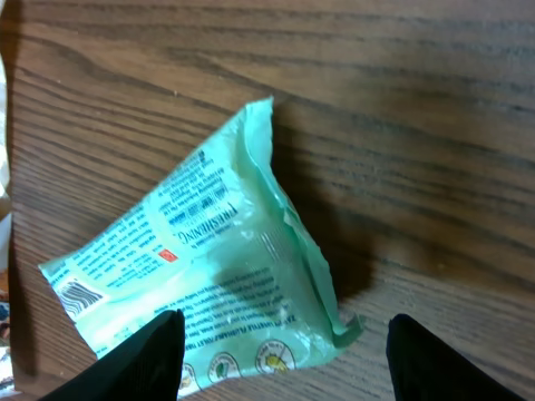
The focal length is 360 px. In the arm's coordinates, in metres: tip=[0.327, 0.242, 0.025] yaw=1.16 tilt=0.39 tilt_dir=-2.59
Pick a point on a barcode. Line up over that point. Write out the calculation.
Barcode: at (77, 296)
Where the gripper would land: (296, 318)
Offset right in the picture ≈ -0.089 m
Offset up in the picture ≈ -0.011 m (measured in the arm's xy plane; from this camera angle, the point appears above the landing spot)
Picture right, in the arm's axes = (cos(yaw), sin(yaw)) = (cos(1.16), sin(1.16)) = (0.399, 0.917)
Picture up, in the arm's axes = (-sin(yaw), cos(yaw)) = (-0.917, 0.399)
Move = offset right × picture right + offset up × picture up = -0.089 × (0.399, 0.917) + (-0.011) × (-0.917, 0.399) = (-0.025, -0.086) m
Goal = tip + move = (0.327, 0.242) + (-0.025, -0.086) = (0.302, 0.156) m
Length of the move = √((-0.025)² + (-0.086)²) = 0.090 m
Lined up before moving (within 0.02 m)? 0.090 ≥ 0.02, so no
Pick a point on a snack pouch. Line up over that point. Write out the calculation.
Snack pouch: at (208, 252)
Where the gripper would land: (296, 318)
Offset right in the picture ≈ -0.028 m
Offset up in the picture ≈ 0.015 m
Picture right, in the arm's axes = (cos(yaw), sin(yaw)) = (cos(1.16), sin(1.16)) = (0.399, 0.917)
Picture up, in the arm's axes = (-sin(yaw), cos(yaw)) = (-0.917, 0.399)
Move = offset right × picture right + offset up × picture up = -0.028 × (0.399, 0.917) + 0.015 × (-0.917, 0.399) = (-0.025, -0.020) m
Goal = tip + move = (0.327, 0.242) + (-0.025, -0.020) = (0.302, 0.222) m
Length of the move = √((-0.025)² + (-0.020)²) = 0.032 m
Lined up before moving (within 0.02 m)? 0.032 ≥ 0.02, so no
